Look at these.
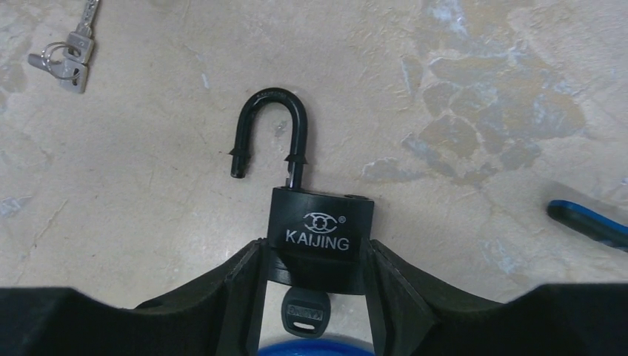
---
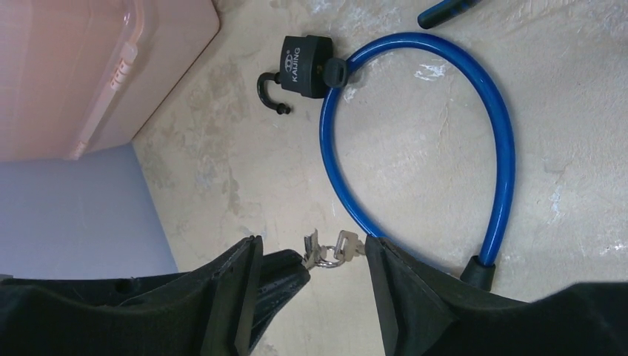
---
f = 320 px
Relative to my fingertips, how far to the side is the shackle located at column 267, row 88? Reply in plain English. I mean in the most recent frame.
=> 6 cm left to line up with the shackle located at column 267, row 88.
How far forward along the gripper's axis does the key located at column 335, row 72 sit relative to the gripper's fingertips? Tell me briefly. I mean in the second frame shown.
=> 20 cm in the pointing direction.
